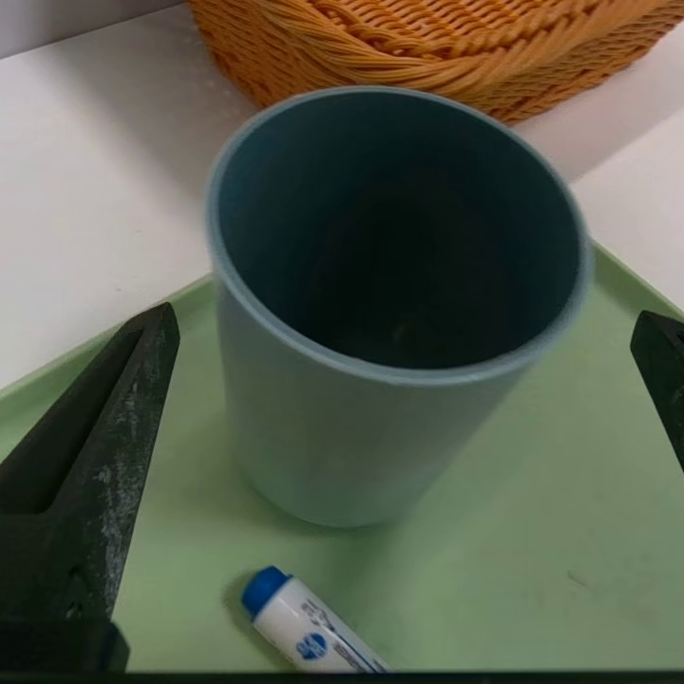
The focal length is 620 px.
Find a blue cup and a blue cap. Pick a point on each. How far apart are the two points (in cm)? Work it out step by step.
Blue cup: at (400, 243), depth ~ 16.4 cm
Blue cap: at (269, 578), depth ~ 16.4 cm
Difference across the image ~ 9.6 cm
Depth difference = 16.4 - 16.4 = 0.0 cm
Distance = sqrt(difference across the image**2 + depth difference**2) = sqrt(9.6**2 + 0.0**2) = 9.6 cm
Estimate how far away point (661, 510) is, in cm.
20.5
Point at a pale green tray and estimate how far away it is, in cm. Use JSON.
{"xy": [548, 568], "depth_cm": 18.9}
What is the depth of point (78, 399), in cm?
9.2
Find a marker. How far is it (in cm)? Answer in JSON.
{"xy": [294, 620], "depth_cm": 15.7}
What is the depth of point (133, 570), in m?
0.173
